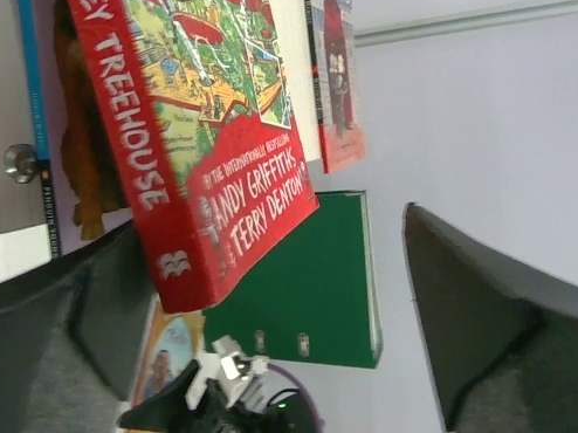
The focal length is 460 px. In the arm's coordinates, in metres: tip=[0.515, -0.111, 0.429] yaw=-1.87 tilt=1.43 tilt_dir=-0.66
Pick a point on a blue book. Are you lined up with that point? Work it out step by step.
Blue book: at (23, 23)
Going straight down, the gripper lands at: (265, 212)
Gap right in the image: about -0.056 m
Gap up in the image: about 0.053 m
Image right, in the arm's axes = (cos(yaw), sin(yaw)) = (cos(-1.87), sin(-1.87)) = (-0.295, -0.956)
Image up, in the arm's axes = (-sin(yaw), cos(yaw)) = (0.956, -0.295)
Move = gap right * image right + gap up * image up = -0.056 * (-0.295, -0.956) + 0.053 * (0.956, -0.295) = (0.067, 0.038) m
Target = tip + move = (0.515, -0.111) + (0.067, 0.038) = (0.582, -0.073) m
Distance to move = sqrt(0.067^2 + 0.038^2) = 0.077 m
Lined up (within 0.02 m)? 0.077 >= 0.02, so no
